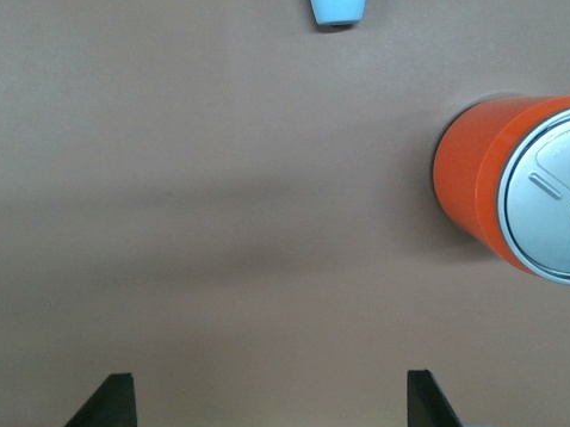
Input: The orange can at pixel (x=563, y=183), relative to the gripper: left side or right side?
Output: Confirmed: right.
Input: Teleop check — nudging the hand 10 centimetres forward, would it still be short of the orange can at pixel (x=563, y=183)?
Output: yes
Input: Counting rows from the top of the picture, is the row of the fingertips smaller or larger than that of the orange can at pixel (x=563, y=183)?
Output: The row number is larger for the fingertips.
